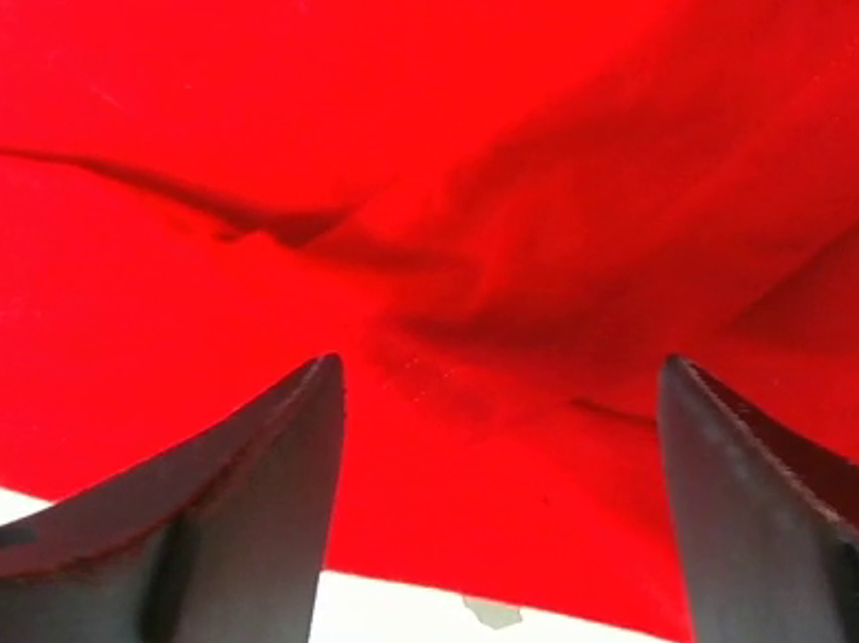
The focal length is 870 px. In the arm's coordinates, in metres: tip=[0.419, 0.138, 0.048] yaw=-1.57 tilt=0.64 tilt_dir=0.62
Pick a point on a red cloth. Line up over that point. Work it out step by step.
Red cloth: at (505, 69)
Spot straight below the gripper: (558, 316)
Offset right in the picture ≈ -0.011 m
Offset up in the picture ≈ 0.048 m
Picture right, in the arm's axes = (cos(yaw), sin(yaw)) = (cos(-1.57), sin(-1.57)) = (0.001, -1.000)
Picture up, in the arm's axes = (-sin(yaw), cos(yaw)) = (1.000, 0.001)
Move = offset right · picture right + offset up · picture up = -0.011 · (0.001, -1.000) + 0.048 · (1.000, 0.001) = (0.048, 0.011) m
Goal = tip + move = (0.419, 0.138) + (0.048, 0.011) = (0.467, 0.149) m
Distance to move = √(0.048² + 0.011²) = 0.049 m
Lined up to begin with (within 0.02 m)? 0.049 ≥ 0.02, so no
